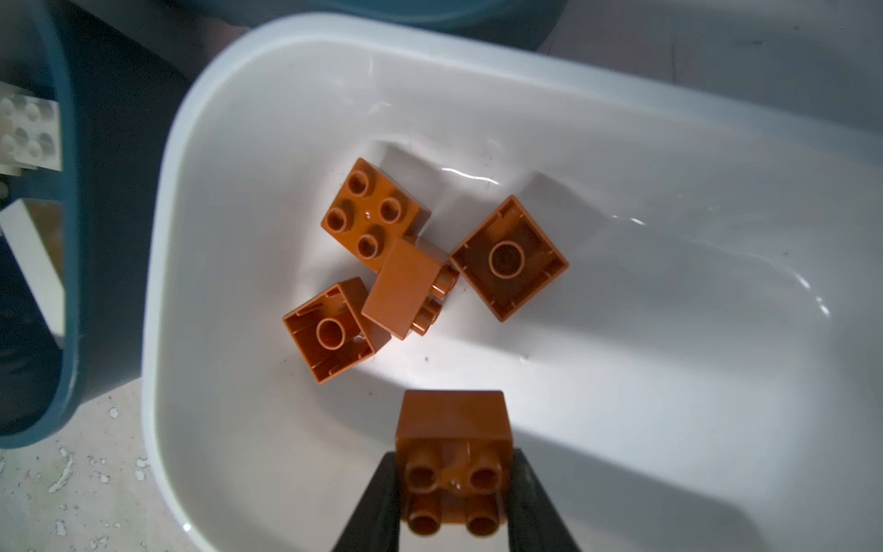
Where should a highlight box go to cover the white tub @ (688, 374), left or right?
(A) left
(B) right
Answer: (B) right
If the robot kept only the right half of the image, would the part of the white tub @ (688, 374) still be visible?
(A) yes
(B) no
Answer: (A) yes
